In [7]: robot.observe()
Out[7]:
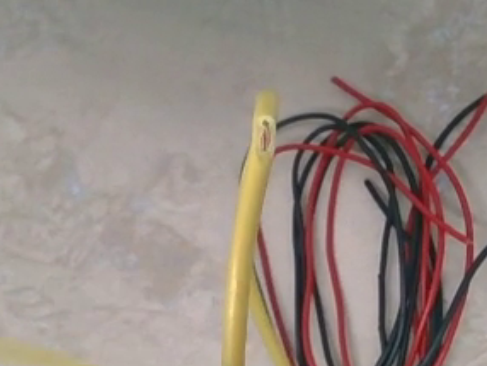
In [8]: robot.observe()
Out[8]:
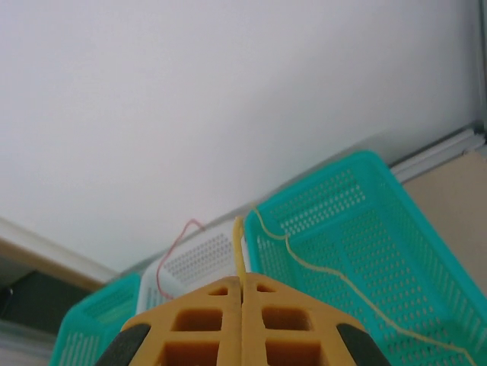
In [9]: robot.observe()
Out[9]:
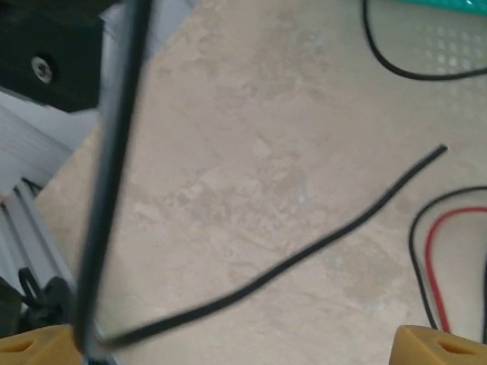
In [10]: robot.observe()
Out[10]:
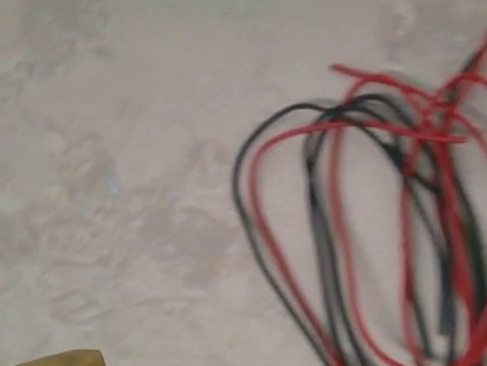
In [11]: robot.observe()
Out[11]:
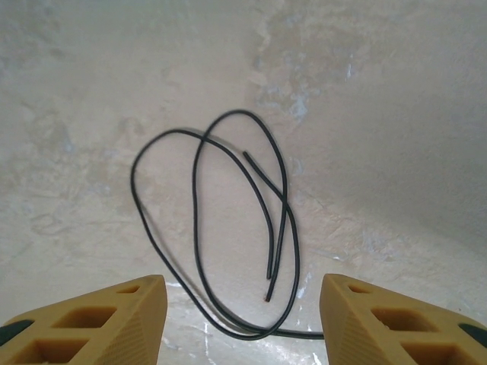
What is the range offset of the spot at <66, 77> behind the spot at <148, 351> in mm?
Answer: 222 millimetres
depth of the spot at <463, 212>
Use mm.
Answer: 184 millimetres
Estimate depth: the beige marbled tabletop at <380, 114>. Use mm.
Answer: 206 millimetres
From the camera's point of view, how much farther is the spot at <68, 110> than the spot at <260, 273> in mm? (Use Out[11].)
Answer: 78 millimetres
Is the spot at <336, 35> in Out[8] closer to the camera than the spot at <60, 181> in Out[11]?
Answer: No
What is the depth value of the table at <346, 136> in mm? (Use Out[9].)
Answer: 369 millimetres
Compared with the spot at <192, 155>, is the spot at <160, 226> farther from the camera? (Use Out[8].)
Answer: Yes
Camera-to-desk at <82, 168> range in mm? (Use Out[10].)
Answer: 440 millimetres
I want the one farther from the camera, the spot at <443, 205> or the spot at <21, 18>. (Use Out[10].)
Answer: The spot at <21, 18>
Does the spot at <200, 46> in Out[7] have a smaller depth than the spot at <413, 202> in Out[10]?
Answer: No
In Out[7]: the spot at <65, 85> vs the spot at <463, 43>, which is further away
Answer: The spot at <65, 85>
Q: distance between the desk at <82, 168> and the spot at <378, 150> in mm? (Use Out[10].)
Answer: 210 millimetres
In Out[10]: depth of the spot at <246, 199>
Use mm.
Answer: 363 millimetres
